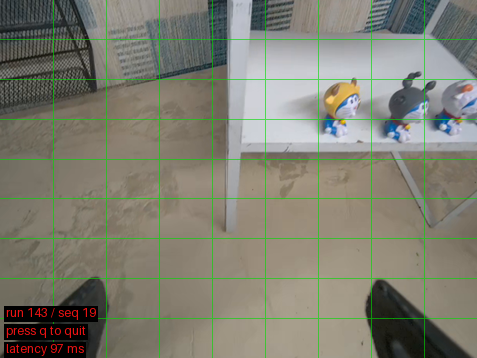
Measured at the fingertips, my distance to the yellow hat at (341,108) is 16.5 cm.
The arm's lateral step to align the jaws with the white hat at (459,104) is 18.9 cm to the right.
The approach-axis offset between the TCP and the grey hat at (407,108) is 14.1 cm.
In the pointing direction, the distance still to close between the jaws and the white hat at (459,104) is 15.1 cm.
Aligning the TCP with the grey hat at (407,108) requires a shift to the right.
